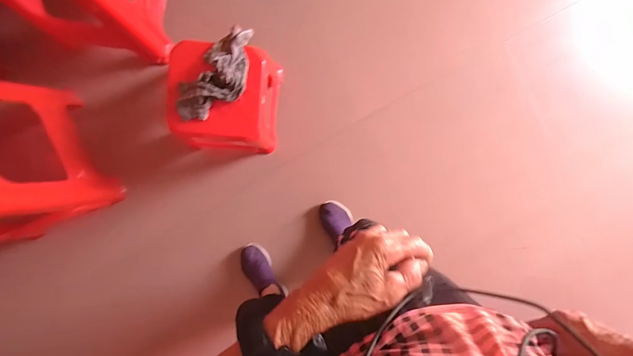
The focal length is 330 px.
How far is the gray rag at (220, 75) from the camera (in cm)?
84.8
